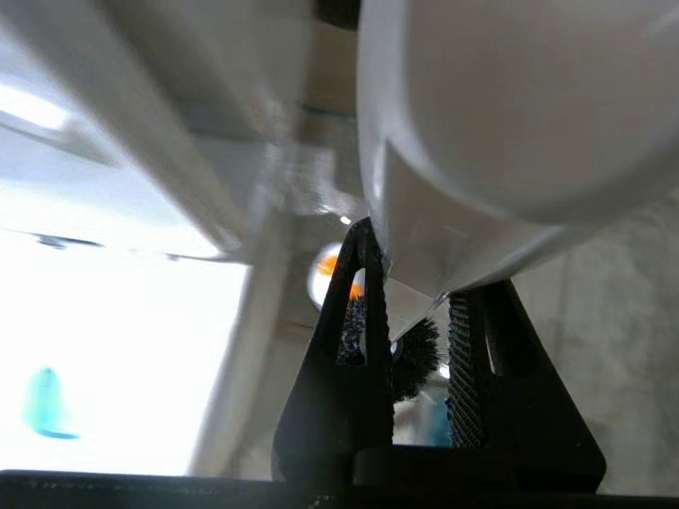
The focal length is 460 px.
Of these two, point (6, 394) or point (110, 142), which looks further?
point (6, 394)

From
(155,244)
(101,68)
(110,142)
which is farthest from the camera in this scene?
(155,244)

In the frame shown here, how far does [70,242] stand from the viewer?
0.334 meters

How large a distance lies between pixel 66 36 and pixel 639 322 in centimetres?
80.3

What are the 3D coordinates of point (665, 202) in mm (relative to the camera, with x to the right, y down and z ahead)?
(554, -88, 734)

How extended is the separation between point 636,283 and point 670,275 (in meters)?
0.060

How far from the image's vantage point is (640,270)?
707mm

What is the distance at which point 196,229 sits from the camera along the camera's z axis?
257 millimetres

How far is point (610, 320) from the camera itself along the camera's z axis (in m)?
0.694

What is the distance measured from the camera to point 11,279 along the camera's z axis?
0.333 m

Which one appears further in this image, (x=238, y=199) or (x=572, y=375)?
(x=572, y=375)

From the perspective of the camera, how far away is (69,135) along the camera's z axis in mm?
181

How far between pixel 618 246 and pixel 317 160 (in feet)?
1.729

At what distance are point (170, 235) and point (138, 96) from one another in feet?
0.366

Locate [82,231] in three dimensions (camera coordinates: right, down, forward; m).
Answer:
(-0.159, -0.014, 0.293)

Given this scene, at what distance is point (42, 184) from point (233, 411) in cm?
21.6

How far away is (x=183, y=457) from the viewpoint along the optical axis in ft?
1.031

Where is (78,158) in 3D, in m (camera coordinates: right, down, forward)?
(-0.109, -0.040, 0.198)

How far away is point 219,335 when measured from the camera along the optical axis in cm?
32.4

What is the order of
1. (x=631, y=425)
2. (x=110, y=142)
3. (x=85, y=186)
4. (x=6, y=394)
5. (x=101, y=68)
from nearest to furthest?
(x=101, y=68) → (x=110, y=142) → (x=85, y=186) → (x=6, y=394) → (x=631, y=425)

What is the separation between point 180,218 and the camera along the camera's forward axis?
9.62 inches

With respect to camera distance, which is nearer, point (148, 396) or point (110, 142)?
point (110, 142)
